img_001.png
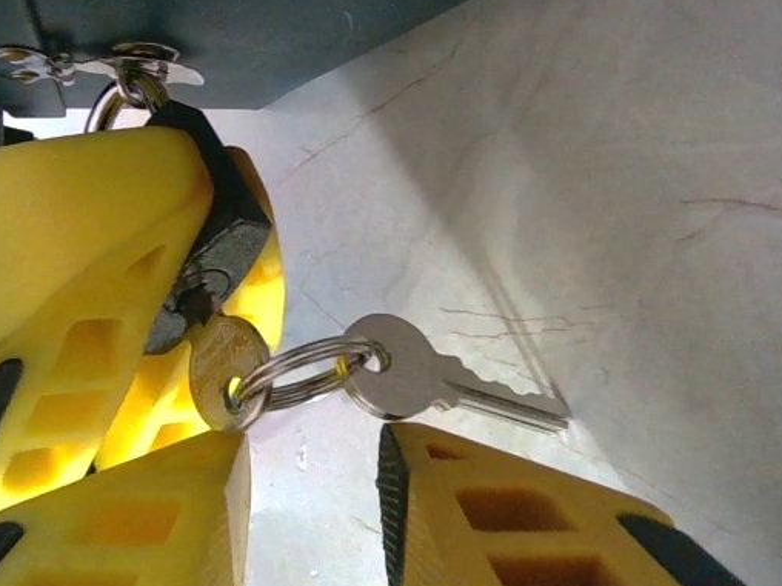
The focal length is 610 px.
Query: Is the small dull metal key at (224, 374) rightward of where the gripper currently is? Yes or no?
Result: No
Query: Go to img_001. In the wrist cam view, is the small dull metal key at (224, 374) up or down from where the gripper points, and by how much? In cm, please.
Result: That's 0.9 cm up, gripper frame.
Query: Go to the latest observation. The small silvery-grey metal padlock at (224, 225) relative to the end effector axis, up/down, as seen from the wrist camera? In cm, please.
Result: Nudge it 3.4 cm up.
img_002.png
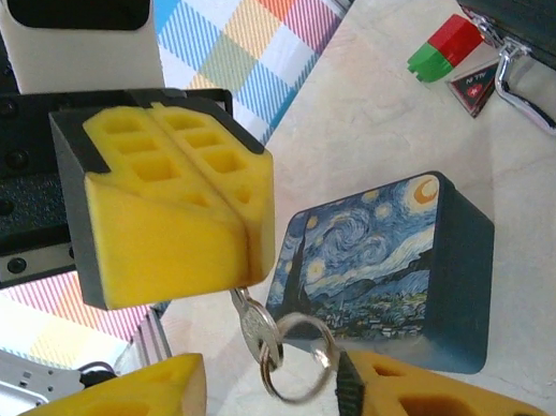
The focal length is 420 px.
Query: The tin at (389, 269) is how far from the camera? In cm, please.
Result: The tin at (389, 269) sits about 29.3 cm away.
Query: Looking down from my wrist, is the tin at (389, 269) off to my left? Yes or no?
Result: No
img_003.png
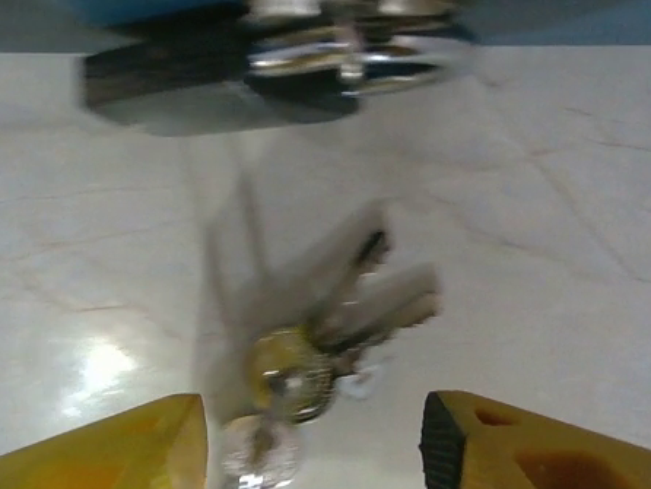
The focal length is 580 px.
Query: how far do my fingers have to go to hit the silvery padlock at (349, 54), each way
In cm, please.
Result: Roughly 0.3 cm right, 6.1 cm up and 0.8 cm back.
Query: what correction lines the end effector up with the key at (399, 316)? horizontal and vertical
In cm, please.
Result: Go 1.6 cm right and 0.6 cm up.
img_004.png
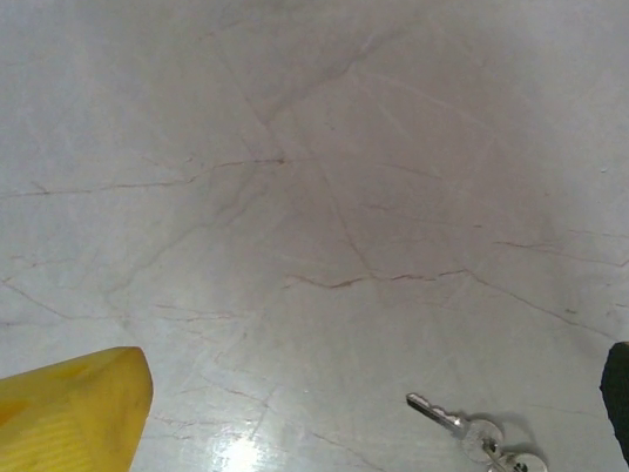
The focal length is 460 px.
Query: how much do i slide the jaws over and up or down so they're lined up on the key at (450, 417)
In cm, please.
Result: Go 2.9 cm right and 8.0 cm down.
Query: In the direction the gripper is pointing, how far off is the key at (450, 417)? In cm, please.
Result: 5.3 cm ahead.
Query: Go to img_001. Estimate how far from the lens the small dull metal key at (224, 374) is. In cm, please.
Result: The small dull metal key at (224, 374) sits about 9.7 cm away.
